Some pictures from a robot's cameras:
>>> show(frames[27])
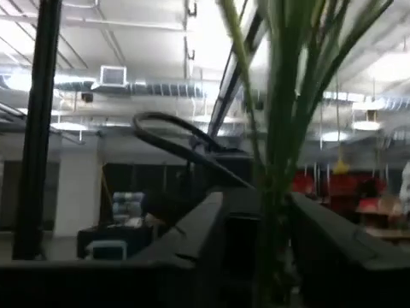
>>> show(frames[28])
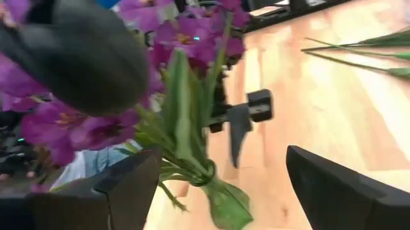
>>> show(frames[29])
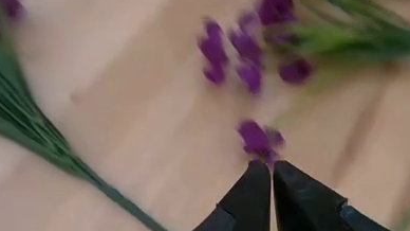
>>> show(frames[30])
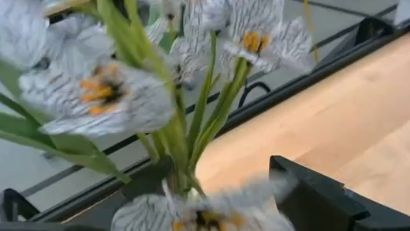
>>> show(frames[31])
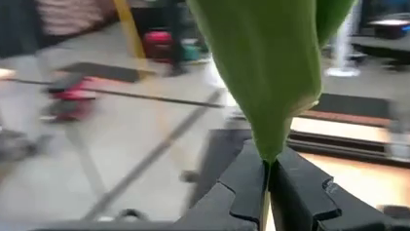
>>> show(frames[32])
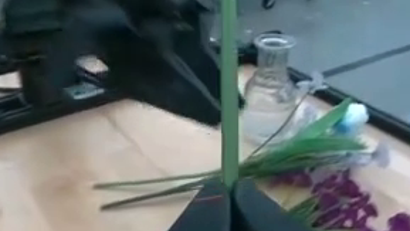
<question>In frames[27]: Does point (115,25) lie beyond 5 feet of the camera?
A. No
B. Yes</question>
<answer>B. Yes</answer>
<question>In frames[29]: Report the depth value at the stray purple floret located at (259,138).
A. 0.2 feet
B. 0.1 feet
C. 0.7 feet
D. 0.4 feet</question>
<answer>C. 0.7 feet</answer>
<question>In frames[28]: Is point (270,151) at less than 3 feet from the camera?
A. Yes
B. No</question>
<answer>A. Yes</answer>
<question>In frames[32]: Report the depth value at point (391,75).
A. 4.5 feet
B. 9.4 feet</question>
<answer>B. 9.4 feet</answer>
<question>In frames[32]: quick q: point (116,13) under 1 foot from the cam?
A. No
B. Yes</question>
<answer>B. Yes</answer>
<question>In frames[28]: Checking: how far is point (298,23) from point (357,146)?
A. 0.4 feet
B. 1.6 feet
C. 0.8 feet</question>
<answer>B. 1.6 feet</answer>
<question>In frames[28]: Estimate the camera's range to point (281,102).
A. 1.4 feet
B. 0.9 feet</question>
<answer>A. 1.4 feet</answer>
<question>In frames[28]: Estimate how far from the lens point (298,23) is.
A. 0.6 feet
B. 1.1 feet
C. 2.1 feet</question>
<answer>C. 2.1 feet</answer>
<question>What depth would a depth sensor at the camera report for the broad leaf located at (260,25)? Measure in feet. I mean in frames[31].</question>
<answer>0.2 feet</answer>
